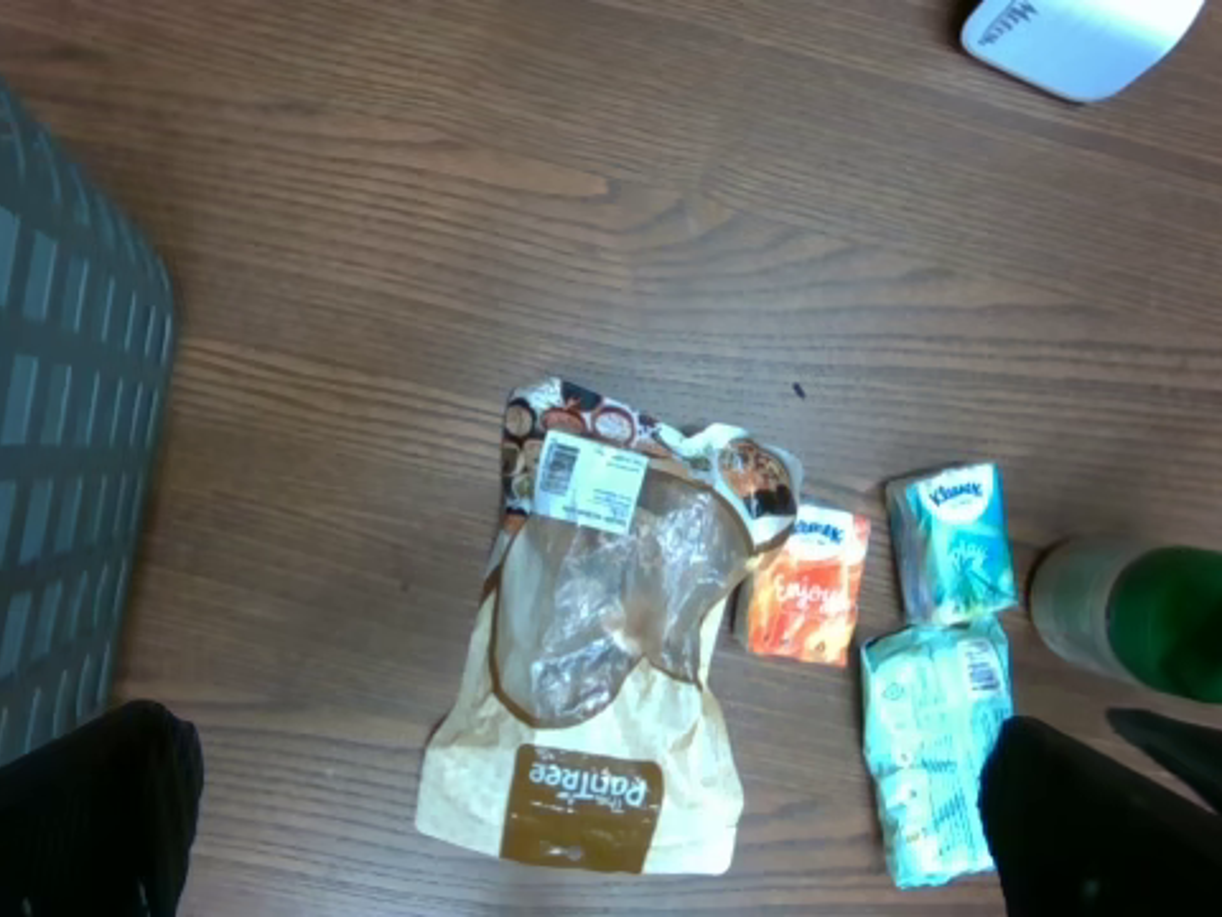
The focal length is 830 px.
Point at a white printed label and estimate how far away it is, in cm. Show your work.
Location: (589, 480)
Edge pixels: (537, 470), (638, 496)
Span in the image = sqrt((638 - 537)^2 + (496 - 470)^2) = 104 px
Real span ≈ 4.8 cm
Distance from the camera = focal length * real span / span in the image = 830 * 4.8 / 104 = 38.3 cm
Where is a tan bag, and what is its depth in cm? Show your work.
Location: (576, 765)
Edge pixels: (564, 863), (667, 430)
Span in the image = sqrt((667 - 564)^2 + (863 - 430)^2) = 445 px
Real span ≈ 20.8 cm
Distance from the camera = focal length * real span / span in the image = 830 * 20.8 / 445 = 38.8 cm
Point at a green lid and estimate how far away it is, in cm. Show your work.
Location: (1200, 615)
Edge pixels: (1181, 693), (1215, 554)
Span in the image = sqrt((1215 - 1181)^2 + (693 - 554)^2) = 143 px
Real span ≈ 6.1 cm
Distance from the camera = focal length * real span / span in the image = 830 * 6.1 / 143 = 35.4 cm
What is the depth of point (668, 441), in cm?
38.5
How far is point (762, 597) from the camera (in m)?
0.393
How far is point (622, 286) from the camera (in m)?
0.415
